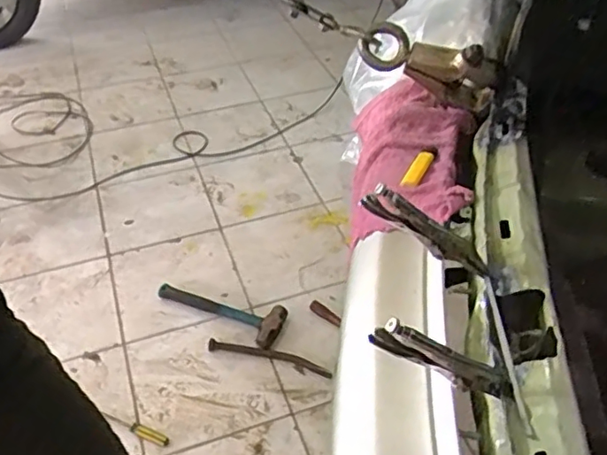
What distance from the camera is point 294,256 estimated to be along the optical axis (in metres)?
1.638

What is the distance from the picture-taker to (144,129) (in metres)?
2.112

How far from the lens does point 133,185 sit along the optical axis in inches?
73.84

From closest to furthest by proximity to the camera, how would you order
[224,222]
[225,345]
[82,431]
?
[82,431] < [225,345] < [224,222]

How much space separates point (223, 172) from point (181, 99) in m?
0.493

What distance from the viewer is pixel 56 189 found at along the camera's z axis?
187.2 cm

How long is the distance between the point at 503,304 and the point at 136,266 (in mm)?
1188

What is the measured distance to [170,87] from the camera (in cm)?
235.3

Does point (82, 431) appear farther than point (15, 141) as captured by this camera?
No

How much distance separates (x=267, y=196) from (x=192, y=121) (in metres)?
0.473

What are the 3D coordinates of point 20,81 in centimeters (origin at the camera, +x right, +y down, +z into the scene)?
(-112.5, -57.9, 242.6)

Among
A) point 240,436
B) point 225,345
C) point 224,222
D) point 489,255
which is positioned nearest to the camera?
point 489,255

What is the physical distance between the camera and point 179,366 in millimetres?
1385

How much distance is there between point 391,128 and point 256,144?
115.4cm

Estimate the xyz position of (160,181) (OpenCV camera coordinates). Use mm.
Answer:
(-448, -146, 1911)

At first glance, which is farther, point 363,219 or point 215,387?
point 215,387

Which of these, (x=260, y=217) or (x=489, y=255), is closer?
(x=489, y=255)

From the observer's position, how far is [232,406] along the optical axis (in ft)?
4.275

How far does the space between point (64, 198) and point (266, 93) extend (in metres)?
0.832

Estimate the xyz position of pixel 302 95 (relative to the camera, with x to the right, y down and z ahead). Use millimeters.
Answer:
(-5, -470, 2168)

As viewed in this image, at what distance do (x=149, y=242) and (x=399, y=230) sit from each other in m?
1.084

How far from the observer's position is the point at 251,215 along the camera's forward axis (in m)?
1.761

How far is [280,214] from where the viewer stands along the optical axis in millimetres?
1786
